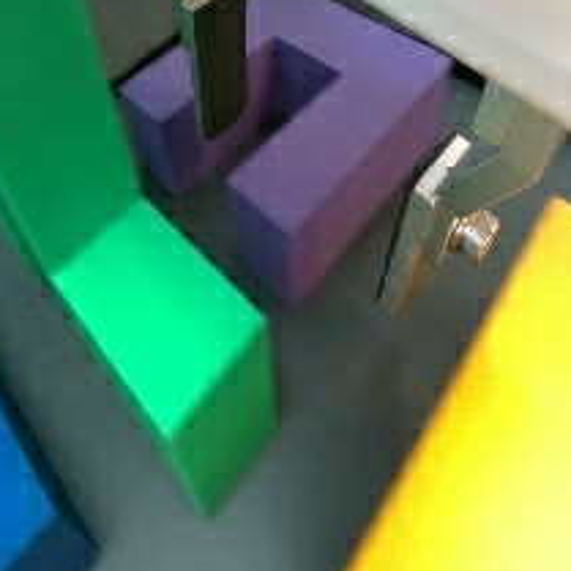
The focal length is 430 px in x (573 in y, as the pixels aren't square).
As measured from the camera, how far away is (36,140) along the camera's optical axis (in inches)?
3.66

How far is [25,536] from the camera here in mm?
94

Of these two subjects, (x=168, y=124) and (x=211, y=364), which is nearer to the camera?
(x=211, y=364)

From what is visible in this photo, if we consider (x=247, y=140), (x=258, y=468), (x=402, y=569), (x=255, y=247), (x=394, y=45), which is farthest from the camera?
(x=247, y=140)

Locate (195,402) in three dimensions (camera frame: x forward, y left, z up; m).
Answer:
(0.091, 0.019, -0.019)

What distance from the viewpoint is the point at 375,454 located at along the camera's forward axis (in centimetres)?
13.1

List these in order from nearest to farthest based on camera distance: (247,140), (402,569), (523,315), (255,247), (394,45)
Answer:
(402,569), (523,315), (255,247), (394,45), (247,140)

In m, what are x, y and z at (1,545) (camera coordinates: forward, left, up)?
(0.093, 0.063, -0.043)

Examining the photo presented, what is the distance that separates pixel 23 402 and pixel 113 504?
0.046m

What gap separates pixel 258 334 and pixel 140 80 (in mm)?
122

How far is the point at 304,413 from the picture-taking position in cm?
13.8

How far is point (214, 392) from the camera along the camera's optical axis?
0.314 feet

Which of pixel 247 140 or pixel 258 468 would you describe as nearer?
pixel 258 468

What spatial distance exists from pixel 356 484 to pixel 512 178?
0.246 ft

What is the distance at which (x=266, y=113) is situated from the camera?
211 mm

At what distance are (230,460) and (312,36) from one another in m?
0.142

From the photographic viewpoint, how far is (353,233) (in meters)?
0.170

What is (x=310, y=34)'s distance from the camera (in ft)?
0.626

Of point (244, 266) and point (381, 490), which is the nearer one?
point (381, 490)

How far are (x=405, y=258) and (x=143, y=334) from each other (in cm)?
7.4

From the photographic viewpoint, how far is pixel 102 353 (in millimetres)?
106

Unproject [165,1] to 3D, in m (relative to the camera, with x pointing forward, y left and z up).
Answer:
(0.238, 0.068, 0.121)

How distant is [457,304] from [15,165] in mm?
139
